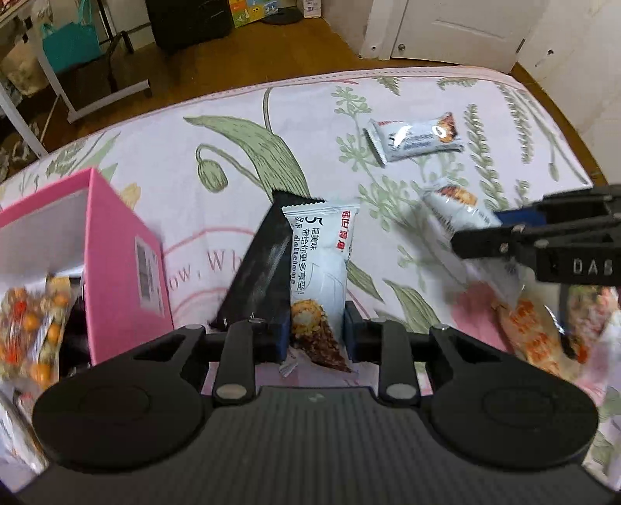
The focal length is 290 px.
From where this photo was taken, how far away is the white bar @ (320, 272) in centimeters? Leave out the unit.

15.0

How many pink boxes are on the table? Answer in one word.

One

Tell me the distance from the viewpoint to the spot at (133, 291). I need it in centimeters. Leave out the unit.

14.3

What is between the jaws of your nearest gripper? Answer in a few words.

A white snack bar packet

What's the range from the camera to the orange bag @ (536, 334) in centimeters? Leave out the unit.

16.9

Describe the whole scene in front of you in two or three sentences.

A table covered with a white cloth printed with green plants has several packaged snacks on it, with an open pink box of more packets on the left. A black gripper in the foreground is at a white snack packet, and another black gripper reaches in from the right. Behind the table are a wooden floor, a white door and some items along the wall.

